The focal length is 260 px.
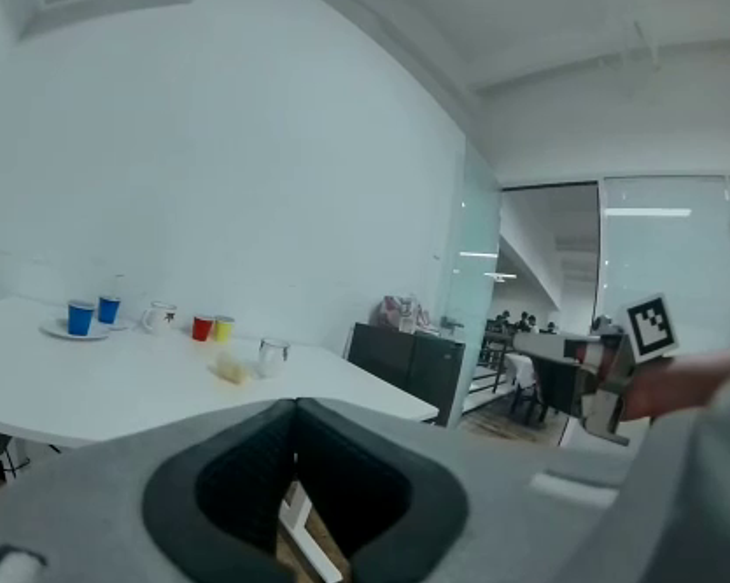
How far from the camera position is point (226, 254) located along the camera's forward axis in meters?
0.85

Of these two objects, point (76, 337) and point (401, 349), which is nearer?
point (76, 337)

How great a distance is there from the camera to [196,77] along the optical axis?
0.65 meters

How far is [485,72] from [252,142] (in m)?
2.81

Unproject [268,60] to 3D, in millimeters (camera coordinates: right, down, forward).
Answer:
(-346, -971, 821)

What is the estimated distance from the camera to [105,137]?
490mm

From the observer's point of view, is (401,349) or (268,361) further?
(401,349)

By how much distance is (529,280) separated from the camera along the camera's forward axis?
14.436ft

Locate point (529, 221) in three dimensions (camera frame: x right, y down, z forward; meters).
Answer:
(2.559, -1.014, 3.868)

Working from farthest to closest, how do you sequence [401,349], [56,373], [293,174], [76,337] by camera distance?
[401,349]
[293,174]
[76,337]
[56,373]

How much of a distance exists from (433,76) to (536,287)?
3821mm

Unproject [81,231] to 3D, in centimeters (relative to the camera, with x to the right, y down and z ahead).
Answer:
(-84.1, -17.4, 49.6)

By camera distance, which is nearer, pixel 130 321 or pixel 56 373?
pixel 56 373

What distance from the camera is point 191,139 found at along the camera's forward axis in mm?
691

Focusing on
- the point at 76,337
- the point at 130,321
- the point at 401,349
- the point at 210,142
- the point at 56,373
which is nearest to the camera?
the point at 56,373

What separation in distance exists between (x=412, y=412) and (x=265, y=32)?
1.53 meters

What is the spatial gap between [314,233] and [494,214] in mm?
1938

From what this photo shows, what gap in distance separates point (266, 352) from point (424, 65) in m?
2.52

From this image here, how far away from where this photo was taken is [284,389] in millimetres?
625

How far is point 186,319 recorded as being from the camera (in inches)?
30.78

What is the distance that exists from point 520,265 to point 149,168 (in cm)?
463.5

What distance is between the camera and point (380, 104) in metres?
1.28

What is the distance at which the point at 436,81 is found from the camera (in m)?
2.00
